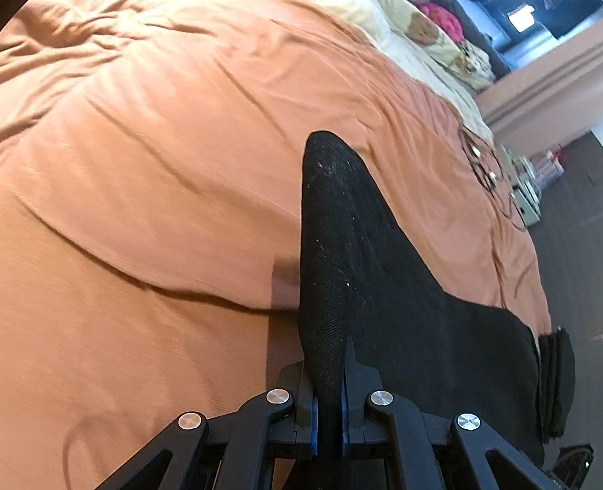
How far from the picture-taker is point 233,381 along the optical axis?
0.17m

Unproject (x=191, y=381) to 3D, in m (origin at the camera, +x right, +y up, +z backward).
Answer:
(-0.074, -0.086, -0.161)

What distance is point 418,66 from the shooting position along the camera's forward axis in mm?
827

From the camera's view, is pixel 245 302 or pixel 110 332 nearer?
pixel 110 332

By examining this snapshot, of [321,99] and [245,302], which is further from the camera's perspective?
[321,99]

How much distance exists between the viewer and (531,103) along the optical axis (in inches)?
42.28

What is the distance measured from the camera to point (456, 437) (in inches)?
2.05

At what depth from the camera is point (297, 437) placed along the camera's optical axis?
62 mm

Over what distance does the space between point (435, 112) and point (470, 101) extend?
73.1cm

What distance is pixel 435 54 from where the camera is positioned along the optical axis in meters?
1.11

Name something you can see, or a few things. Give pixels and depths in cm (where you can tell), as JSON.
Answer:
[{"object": "bed", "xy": [139, 177], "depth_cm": 19.8}, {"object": "pants", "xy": [370, 297]}]

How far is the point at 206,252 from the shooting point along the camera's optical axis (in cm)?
20.3

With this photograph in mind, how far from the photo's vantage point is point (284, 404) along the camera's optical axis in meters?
0.07

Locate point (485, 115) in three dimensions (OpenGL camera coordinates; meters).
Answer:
(1.013, 0.759, -1.243)

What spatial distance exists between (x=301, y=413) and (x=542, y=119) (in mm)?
1968

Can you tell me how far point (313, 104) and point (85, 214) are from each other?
1.005 ft

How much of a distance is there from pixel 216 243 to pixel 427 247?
0.27 m

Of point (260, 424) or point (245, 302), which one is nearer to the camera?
point (260, 424)
